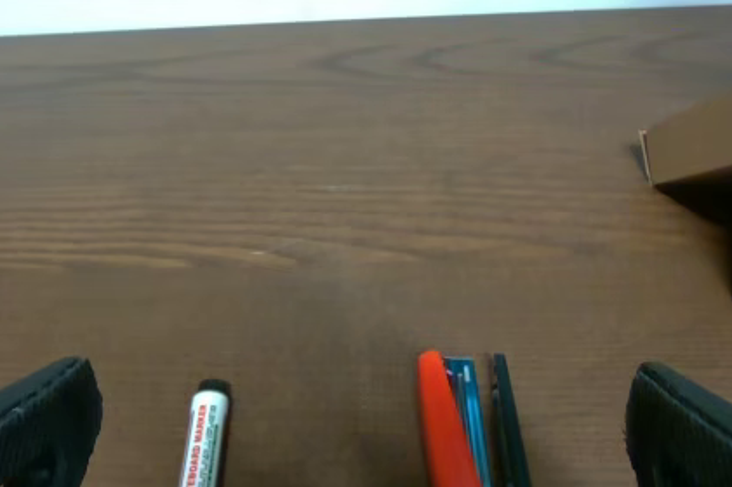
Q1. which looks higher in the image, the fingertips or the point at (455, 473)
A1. The fingertips

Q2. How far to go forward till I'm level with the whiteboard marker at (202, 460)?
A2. ~0.086 m

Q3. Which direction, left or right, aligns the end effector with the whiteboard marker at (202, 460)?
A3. Left

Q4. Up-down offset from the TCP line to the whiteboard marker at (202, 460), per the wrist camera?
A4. Down 0.125 m

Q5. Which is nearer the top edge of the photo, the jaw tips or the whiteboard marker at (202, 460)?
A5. The jaw tips

